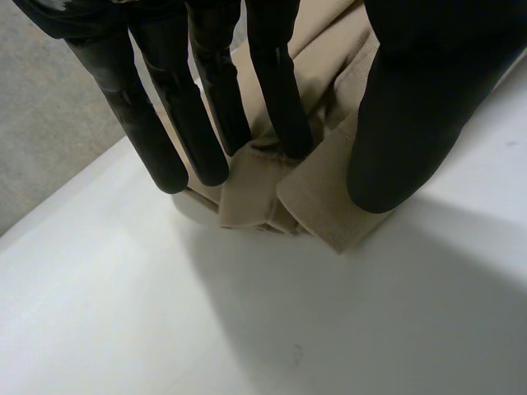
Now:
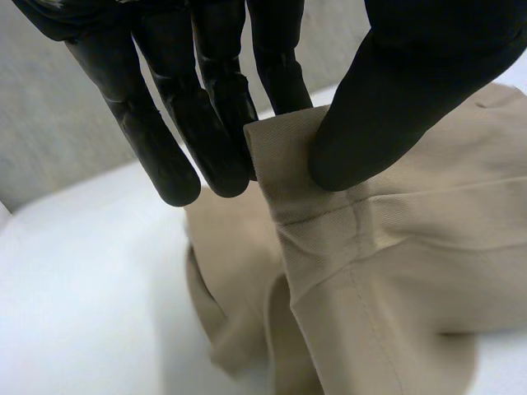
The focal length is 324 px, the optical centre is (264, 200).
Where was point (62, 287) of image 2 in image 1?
[31, 284]
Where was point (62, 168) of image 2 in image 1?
[29, 181]
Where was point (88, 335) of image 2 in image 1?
[54, 317]
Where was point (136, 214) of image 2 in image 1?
[105, 188]
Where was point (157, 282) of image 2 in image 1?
[129, 234]
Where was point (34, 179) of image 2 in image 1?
[4, 202]
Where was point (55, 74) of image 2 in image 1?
out of view
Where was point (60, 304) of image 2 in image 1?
[27, 300]
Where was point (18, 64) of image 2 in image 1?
out of view
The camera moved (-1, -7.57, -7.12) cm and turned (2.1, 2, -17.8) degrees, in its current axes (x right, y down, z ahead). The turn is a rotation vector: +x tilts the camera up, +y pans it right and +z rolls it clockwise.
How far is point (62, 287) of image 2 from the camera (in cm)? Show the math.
Same point in image 1: (31, 284)
Lens distortion: small
With the camera's turn undone = (31, 284) rotated by (-2.1, -2, 17.8) degrees = (-5, 219)
Parallax in y = 219 - 287 = -68 px
Pixels from centre = 219 - 200 = 19 px
Depth = (focal length × move down - pixels from centre × move ahead) / parallax = (324 × (-7.57) - 19 × (-7.12)) / (-68) = (-2452.68 - (-135.28)) / (-68) = -2317.4 / (-68) = 34.1 cm
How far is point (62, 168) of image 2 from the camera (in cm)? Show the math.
Same point in image 1: (29, 181)
Lens distortion: small
With the camera's turn undone = (29, 181) rotated by (-2.1, -2, 17.8) degrees = (29, 118)
Parallax in y = 118 - 168 = -50 px
Pixels from centre = 118 - 200 = -82 px
Depth = (focal length × move down - pixels from centre × move ahead) / parallax = (324 × (-7.57) - (-82) × (-7.12)) / (-50) = (-2452.68 - 583.84) / (-50) = -3036.52 / (-50) = 60.7 cm
